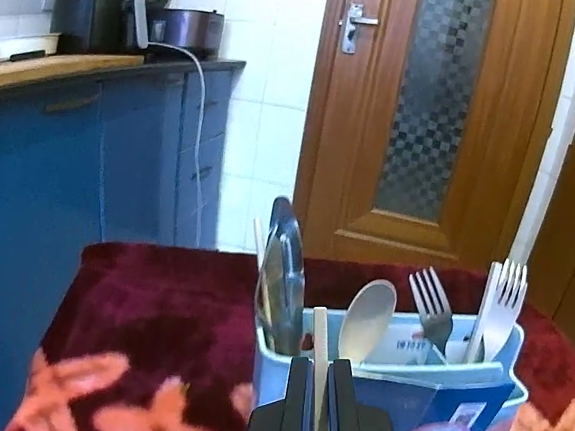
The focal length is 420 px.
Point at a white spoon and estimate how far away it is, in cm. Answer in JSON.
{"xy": [369, 312], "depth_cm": 25.4}
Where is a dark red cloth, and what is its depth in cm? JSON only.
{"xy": [172, 309], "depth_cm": 39.7}
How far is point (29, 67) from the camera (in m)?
0.511
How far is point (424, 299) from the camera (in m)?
0.286
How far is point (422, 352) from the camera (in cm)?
29.2
